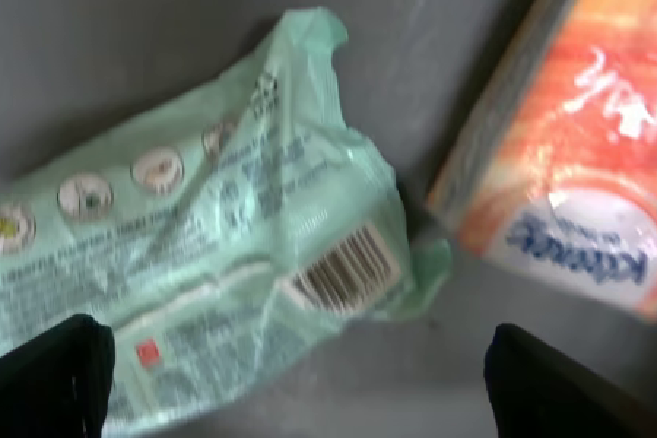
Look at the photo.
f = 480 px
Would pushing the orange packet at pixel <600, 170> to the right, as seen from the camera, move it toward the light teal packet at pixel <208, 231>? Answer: No
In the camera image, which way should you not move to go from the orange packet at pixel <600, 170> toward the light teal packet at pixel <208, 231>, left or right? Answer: Right
